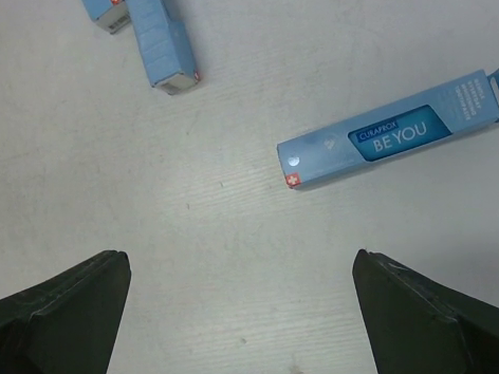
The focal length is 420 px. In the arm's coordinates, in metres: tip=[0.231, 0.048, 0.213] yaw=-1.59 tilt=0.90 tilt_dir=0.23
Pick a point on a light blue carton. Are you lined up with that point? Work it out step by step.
Light blue carton: at (392, 142)
Going straight down, the gripper lands at: (309, 218)
Gap right in the image ≈ 0.065 m
Gap up in the image ≈ 0.060 m
Image right, in the arm's axes = (cos(yaw), sin(yaw)) = (cos(-1.59), sin(-1.59)) = (-0.019, -1.000)
Image up, in the arm's axes = (-sin(yaw), cos(yaw)) = (1.000, -0.019)
Move = gap right * image right + gap up * image up = 0.065 * (-0.019, -1.000) + 0.060 * (1.000, -0.019) = (0.059, -0.066) m
Target = tip + move = (0.231, 0.048) + (0.059, -0.066) = (0.290, -0.018) m
Distance to move = sqrt(0.059^2 + (-0.066)^2) = 0.089 m
Lined up (within 0.02 m)? 0.089 >= 0.02, so no
